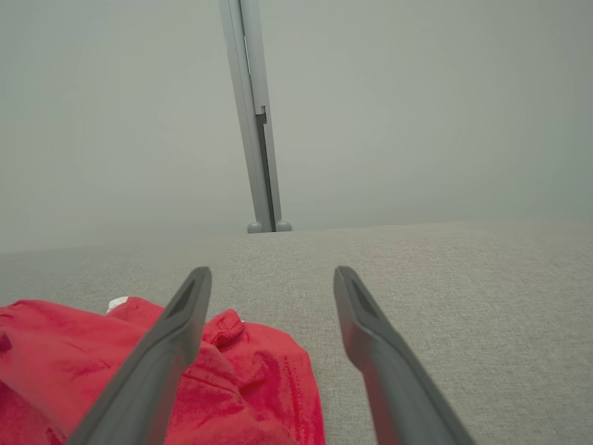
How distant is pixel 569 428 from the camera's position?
6.58 inches

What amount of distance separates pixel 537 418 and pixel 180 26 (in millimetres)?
752

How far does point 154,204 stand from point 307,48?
0.502m

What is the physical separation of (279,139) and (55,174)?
1.907ft

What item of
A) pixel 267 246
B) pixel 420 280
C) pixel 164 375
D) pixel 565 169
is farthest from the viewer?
pixel 565 169

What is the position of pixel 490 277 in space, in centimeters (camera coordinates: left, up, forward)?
(-18.2, -5.2, 29.9)

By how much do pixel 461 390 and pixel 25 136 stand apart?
38.19 inches

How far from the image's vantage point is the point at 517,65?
0.614 m

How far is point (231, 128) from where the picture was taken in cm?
67.8

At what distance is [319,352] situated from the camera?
221 mm

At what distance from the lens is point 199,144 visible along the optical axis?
69.3 cm

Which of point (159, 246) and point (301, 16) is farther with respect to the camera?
point (301, 16)

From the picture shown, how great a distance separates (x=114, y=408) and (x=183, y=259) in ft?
1.082

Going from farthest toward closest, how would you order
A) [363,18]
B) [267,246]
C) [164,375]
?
[363,18], [267,246], [164,375]

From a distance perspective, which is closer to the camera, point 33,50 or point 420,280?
point 420,280

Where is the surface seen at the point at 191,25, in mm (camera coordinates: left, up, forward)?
(206, 384, 600)

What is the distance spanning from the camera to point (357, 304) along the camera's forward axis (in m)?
0.086

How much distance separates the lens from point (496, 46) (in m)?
0.603

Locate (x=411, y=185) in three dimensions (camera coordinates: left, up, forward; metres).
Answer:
(-0.256, 0.081, 0.717)

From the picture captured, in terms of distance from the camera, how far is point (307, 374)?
0.610ft

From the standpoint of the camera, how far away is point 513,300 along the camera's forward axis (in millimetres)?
266

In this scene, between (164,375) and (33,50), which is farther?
(33,50)

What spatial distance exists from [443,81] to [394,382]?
69.3 cm
